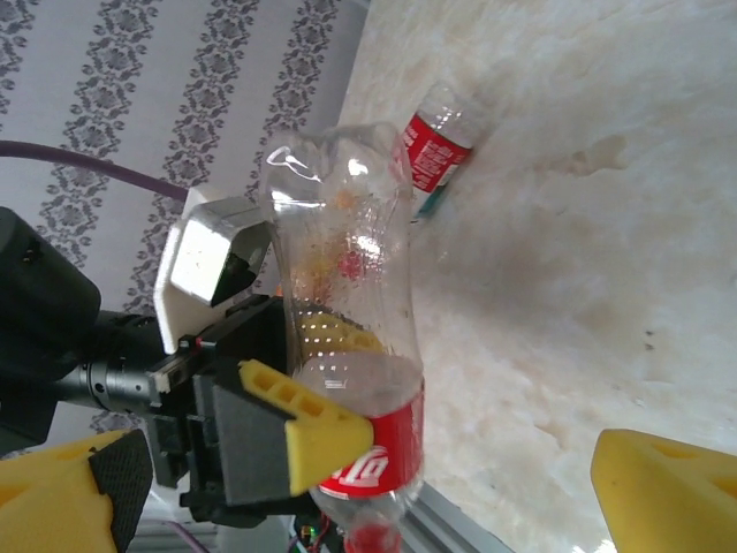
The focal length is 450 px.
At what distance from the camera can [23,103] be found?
24.06 inches

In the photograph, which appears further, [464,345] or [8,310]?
[464,345]

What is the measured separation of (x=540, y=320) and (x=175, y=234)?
0.249 metres

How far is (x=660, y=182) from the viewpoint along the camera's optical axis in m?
0.274

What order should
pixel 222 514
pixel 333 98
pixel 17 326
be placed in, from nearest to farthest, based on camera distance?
pixel 17 326
pixel 222 514
pixel 333 98

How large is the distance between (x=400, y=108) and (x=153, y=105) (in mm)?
386

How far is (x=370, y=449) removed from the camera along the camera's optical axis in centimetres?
19.8

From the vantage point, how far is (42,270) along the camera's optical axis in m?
0.203

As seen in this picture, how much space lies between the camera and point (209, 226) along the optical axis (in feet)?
0.625

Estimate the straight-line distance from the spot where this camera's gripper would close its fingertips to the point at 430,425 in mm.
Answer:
320

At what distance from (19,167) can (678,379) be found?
775 mm

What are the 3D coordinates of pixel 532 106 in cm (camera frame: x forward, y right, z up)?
(38.3, 14.0, 14.9)

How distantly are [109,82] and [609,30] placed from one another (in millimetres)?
655

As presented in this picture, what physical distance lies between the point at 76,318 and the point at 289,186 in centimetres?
13.7

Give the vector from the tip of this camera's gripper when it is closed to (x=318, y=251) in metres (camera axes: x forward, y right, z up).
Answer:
(0.095, -0.021, 0.048)

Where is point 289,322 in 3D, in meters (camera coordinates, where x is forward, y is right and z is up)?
(0.207, -0.036, -0.019)

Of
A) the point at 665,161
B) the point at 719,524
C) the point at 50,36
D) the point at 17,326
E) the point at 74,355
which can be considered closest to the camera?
the point at 719,524

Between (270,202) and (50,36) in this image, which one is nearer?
(270,202)

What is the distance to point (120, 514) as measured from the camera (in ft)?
0.276

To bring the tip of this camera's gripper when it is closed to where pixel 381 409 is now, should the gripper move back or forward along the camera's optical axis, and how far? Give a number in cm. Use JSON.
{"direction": "forward", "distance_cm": 10.5}

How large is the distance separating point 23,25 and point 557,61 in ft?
2.240

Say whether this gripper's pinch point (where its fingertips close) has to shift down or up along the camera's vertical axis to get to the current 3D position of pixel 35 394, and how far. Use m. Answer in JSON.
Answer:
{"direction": "down", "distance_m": 0.029}

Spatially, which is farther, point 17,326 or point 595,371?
point 595,371

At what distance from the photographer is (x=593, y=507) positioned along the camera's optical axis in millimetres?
262

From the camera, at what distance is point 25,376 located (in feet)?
0.759

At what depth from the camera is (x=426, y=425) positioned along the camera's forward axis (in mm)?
400

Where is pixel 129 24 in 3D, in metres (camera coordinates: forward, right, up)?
(0.663, -0.354, 0.380)
